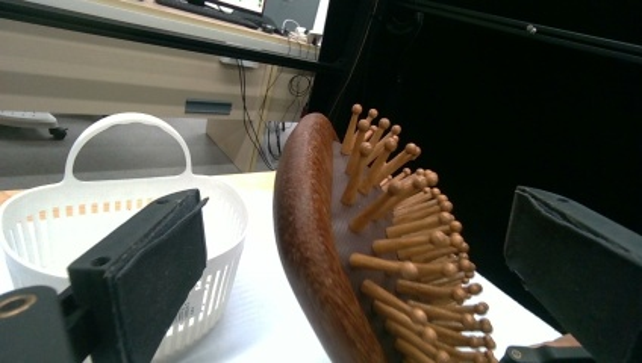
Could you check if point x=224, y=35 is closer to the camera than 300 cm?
yes

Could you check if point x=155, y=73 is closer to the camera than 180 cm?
yes

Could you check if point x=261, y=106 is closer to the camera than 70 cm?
no

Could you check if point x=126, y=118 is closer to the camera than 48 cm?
yes

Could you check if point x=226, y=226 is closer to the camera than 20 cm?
no

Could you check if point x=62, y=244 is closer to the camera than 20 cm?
no

